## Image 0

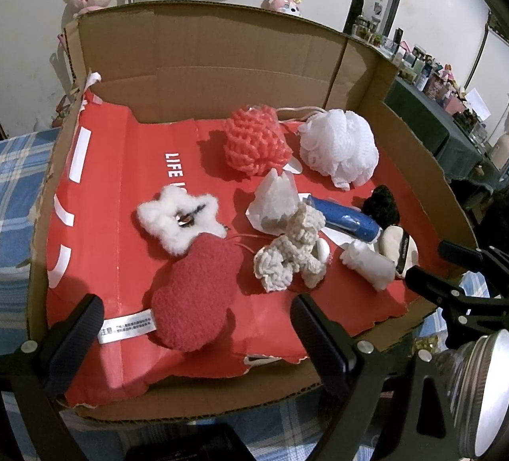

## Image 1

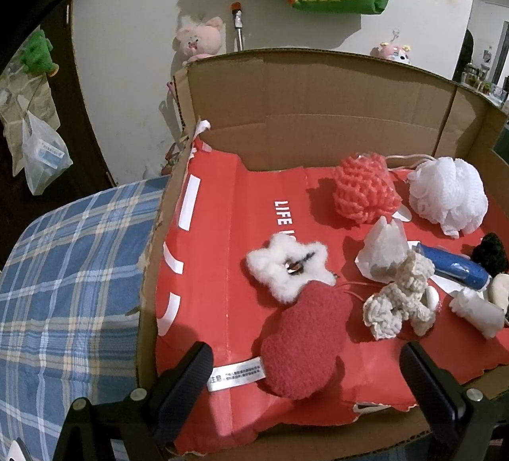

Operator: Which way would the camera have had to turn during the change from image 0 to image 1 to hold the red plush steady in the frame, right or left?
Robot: right
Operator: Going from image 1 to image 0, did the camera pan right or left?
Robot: right
